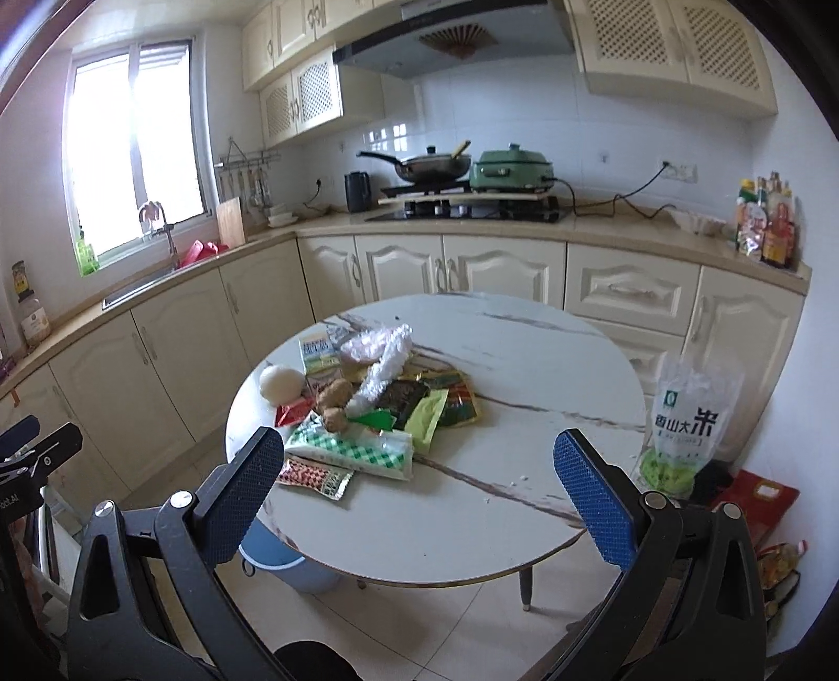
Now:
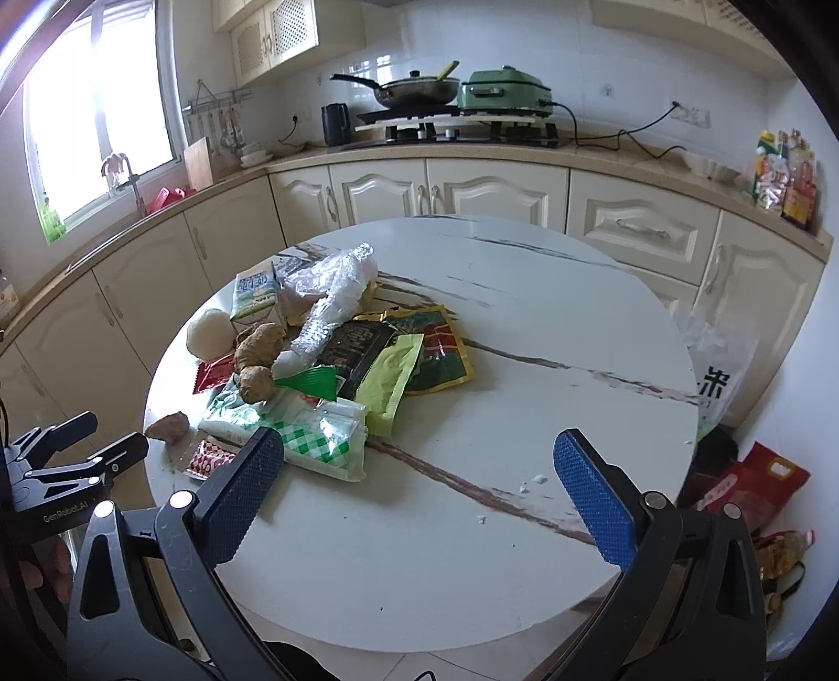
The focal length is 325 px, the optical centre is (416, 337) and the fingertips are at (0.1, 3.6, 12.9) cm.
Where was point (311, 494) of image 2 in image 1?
[374, 490]
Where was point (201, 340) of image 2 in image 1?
[274, 389]
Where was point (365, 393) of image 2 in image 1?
[410, 427]
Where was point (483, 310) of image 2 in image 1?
[489, 373]
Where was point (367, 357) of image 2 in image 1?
[411, 404]
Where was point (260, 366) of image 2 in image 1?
[338, 408]
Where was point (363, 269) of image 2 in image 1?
[405, 344]
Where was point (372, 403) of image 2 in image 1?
[416, 433]
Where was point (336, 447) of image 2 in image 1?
[395, 458]
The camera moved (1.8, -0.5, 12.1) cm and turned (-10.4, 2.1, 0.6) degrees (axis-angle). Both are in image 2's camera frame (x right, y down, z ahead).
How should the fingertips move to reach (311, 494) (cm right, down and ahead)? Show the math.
In image 1: (374, 490)
Lens distortion: large, but it has little effect on this depth
With the camera's turn undone = (374, 490) rotated by (10.4, -2.1, -0.6) degrees = (366, 424)
Shift in y = 424 - 494 = -70 px
Pixels from centre = 424 - 337 = 87 px
Depth = (focal length * move down - pixels from centre * move ahead) / shift = (325 * (-0.5) - 87 * 12.1) / (-70) = (-162.5 - 1052.7) / (-70) = -1215.2 / (-70) = 17.4 cm
Right of the camera ~ -6.3 cm
Down from the camera ~ 9.6 cm
Offset = (right, down, depth) - fingertips = (-6.3, 9.6, 17.4) - (0.1, 3.6, 12.9) = (-6.4, 6.0, 4.5) cm
Between the fingers? no
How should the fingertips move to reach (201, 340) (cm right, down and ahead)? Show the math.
In image 1: (274, 389)
Lens distortion: too large to triangulate
Depth by eye ~ 27.6 cm
Right of the camera ~ -21.7 cm
Down from the camera ~ 0.3 cm
Offset = (right, down, depth) - fingertips = (-21.7, 0.3, 27.6) - (0.1, 3.6, 12.9) = (-21.8, -3.3, 14.7) cm
Between the fingers? no
